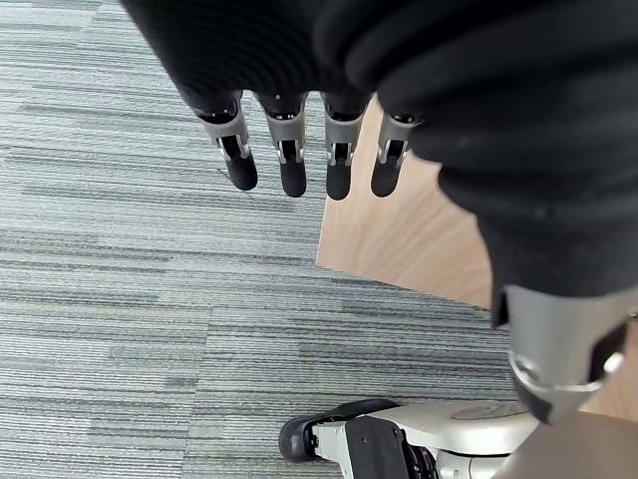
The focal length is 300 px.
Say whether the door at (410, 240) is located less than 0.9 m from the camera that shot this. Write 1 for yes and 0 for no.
1

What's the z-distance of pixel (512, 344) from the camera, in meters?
Maybe 0.08 m.

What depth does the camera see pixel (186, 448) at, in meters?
0.43 m or so.

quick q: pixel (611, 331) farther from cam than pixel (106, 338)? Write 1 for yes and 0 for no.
0

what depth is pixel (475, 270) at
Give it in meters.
Looks like 0.39 m.

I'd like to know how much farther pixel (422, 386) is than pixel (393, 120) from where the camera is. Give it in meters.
It's 0.40 m farther away.

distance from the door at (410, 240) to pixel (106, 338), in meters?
About 0.49 m.

